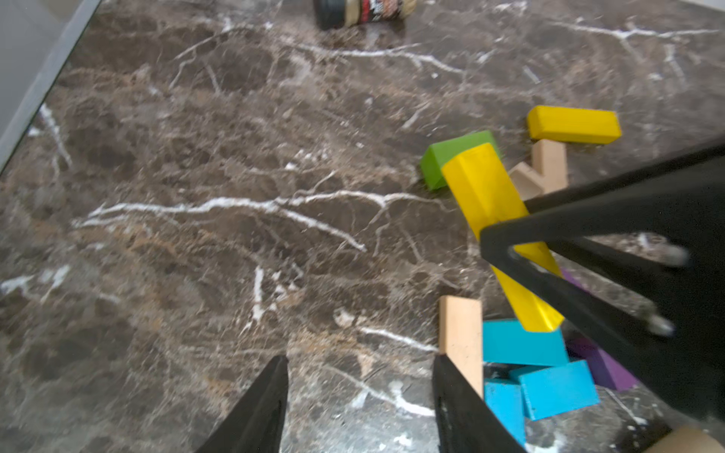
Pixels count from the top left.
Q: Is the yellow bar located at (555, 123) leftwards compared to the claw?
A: no
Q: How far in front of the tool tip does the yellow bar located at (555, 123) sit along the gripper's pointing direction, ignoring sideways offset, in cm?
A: 21.4 cm
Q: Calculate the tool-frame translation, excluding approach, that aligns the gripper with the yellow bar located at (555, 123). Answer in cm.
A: 20.2 cm to the right and 5.8 cm up
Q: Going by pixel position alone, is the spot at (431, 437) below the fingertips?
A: yes
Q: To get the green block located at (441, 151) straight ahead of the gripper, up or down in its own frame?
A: up
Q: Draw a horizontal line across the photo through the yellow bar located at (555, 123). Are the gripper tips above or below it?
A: below
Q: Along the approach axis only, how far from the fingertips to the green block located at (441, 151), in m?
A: 0.161 m
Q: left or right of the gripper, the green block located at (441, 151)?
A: right
